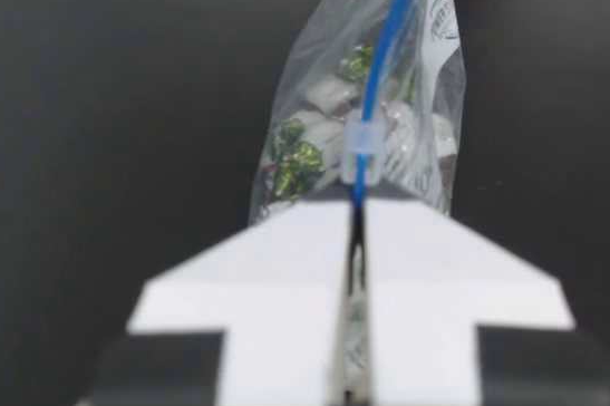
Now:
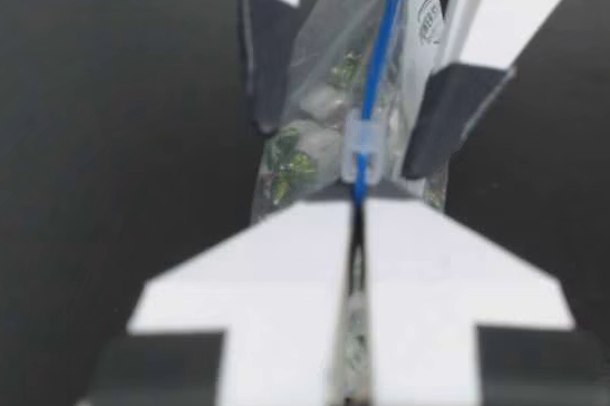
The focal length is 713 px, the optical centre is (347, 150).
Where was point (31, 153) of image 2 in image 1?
[32, 139]
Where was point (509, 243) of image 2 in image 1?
[511, 240]
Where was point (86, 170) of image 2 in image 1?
[87, 157]
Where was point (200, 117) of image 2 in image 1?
[202, 107]
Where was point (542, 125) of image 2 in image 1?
[546, 123]
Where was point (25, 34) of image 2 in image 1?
[27, 19]
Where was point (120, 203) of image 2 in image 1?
[121, 191]
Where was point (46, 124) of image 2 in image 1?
[47, 110]
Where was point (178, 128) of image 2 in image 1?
[181, 118]
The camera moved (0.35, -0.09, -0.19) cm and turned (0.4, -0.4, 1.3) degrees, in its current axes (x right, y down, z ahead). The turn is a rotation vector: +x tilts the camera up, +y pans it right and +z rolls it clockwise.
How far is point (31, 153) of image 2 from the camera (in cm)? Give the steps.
Same point in image 1: (32, 139)
Lens distortion: small
Corrected for the turn = (32, 139) rotated by (-0.4, 0.4, -1.3) degrees = (38, 151)
Parallax in x = 38 - 31 = 7 px, too small to triangulate
Estimated depth ≈ 31.8 cm
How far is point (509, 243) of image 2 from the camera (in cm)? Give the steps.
Same point in image 1: (511, 240)
Lens distortion: small
Corrected for the turn = (511, 240) rotated by (-0.4, 0.4, -1.3) degrees = (518, 241)
Parallax in x = 518 - 509 = 9 px, too small to triangulate
Estimated depth ≈ 30.6 cm
